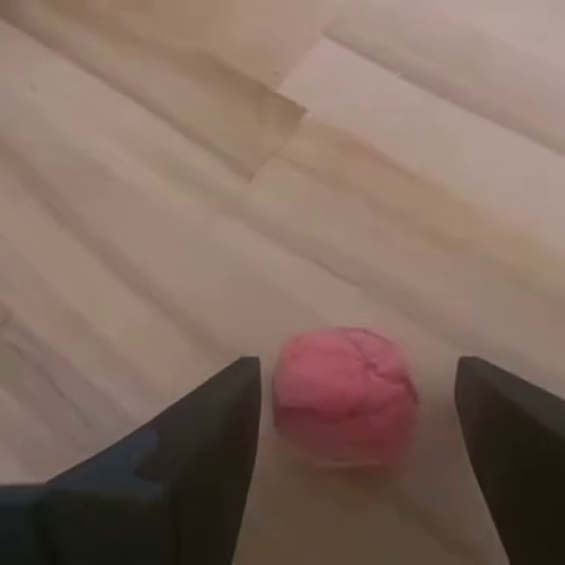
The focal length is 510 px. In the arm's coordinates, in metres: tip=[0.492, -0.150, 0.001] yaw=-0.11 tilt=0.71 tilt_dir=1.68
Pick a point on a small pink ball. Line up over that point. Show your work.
Small pink ball: pixel (344, 391)
Spot straight below the gripper: (367, 370)
Error right in the image: about -0.005 m
Error up in the image: about -0.005 m
Image right, in the arm's axes = (cos(yaw), sin(yaw)) = (cos(-0.11), sin(-0.11)) = (0.994, -0.110)
Image up, in the arm's axes = (-sin(yaw), cos(yaw)) = (0.110, 0.994)
Move = error right * image right + error up * image up = -0.005 * (0.994, -0.110) + (-0.005) * (0.110, 0.994) = (-0.006, -0.004) m
Goal = tip + move = (0.492, -0.150) + (-0.006, -0.004) = (0.486, -0.154) m
Distance to move = sqrt((-0.006)^2 + (-0.004)^2) = 0.007 m
Lined up already (within 0.02 m)? 0.007 < 0.02, so yes
